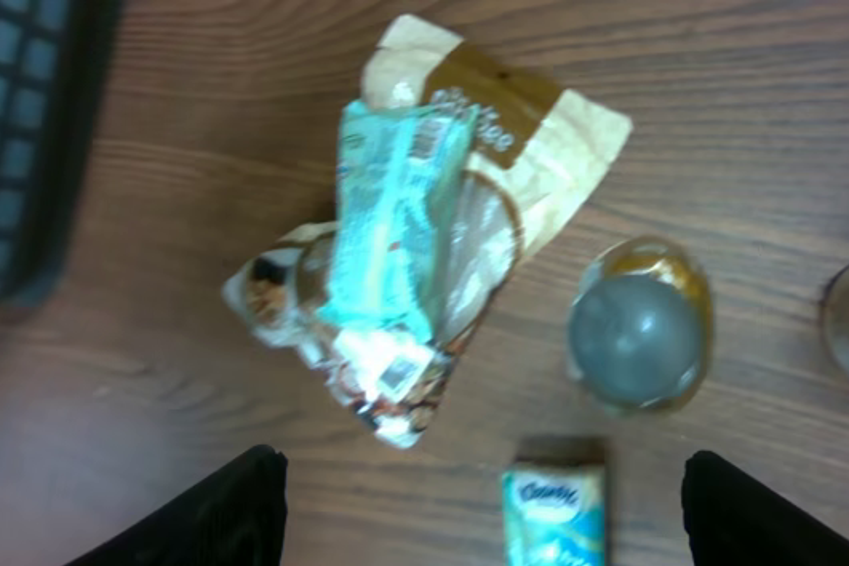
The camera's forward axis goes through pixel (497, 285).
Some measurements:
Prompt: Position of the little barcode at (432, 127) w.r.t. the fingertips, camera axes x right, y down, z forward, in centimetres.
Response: (-3.3, -11.6, 17.2)

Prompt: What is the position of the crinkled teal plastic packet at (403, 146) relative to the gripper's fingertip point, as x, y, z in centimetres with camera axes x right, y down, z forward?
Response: (-4.8, -10.6, 17.1)

